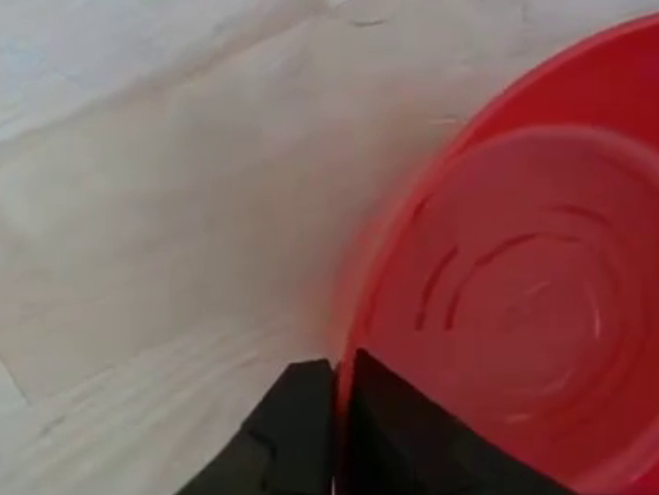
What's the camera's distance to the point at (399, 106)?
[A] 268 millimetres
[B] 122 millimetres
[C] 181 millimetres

[B] 122 millimetres

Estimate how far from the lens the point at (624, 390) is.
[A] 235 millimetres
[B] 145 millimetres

[B] 145 millimetres

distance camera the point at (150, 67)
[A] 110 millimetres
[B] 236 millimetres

[A] 110 millimetres

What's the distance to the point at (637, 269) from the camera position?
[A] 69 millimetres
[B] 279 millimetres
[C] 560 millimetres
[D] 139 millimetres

[D] 139 millimetres

